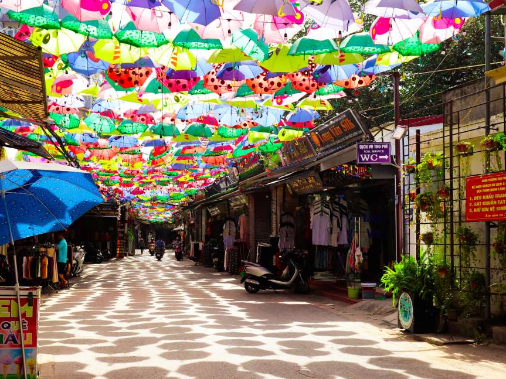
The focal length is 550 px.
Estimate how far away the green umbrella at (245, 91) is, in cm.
997.7
